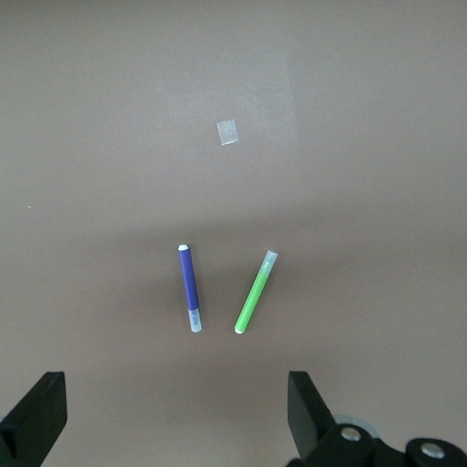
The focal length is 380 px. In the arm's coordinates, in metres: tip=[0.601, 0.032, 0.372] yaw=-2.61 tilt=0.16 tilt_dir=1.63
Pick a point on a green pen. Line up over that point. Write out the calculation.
Green pen: pixel (257, 291)
Going straight down, the gripper lands at: (213, 219)
Error right in the image: about 0.062 m
Error up in the image: about -0.103 m
Image right, in the arm's axes = (cos(yaw), sin(yaw)) = (cos(-2.61), sin(-2.61)) = (-0.862, -0.507)
Image up, in the arm's axes = (-sin(yaw), cos(yaw)) = (0.507, -0.862)
Move = error right * image right + error up * image up = 0.062 * (-0.862, -0.507) + (-0.103) * (0.507, -0.862) = (-0.106, 0.057) m
Goal = tip + move = (0.601, 0.032) + (-0.106, 0.057) = (0.495, 0.089) m
Distance to move = sqrt((-0.106)^2 + 0.057^2) = 0.120 m
Lined up to begin with (within 0.02 m)? 0.120 >= 0.02, so no
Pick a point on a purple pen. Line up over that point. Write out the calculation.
Purple pen: pixel (190, 288)
Going straight down, the gripper lands at: (213, 219)
Error right in the image: about -0.035 m
Error up in the image: about -0.100 m
Image right, in the arm's axes = (cos(yaw), sin(yaw)) = (cos(-2.61), sin(-2.61)) = (-0.862, -0.507)
Image up, in the arm's axes = (-sin(yaw), cos(yaw)) = (0.507, -0.862)
Move = error right * image right + error up * image up = -0.035 * (-0.862, -0.507) + (-0.100) * (0.507, -0.862) = (-0.021, 0.104) m
Goal = tip + move = (0.601, 0.032) + (-0.021, 0.104) = (0.580, 0.136) m
Distance to move = sqrt((-0.021)^2 + 0.104^2) = 0.106 m
Lined up to begin with (within 0.02 m)? 0.106 >= 0.02, so no
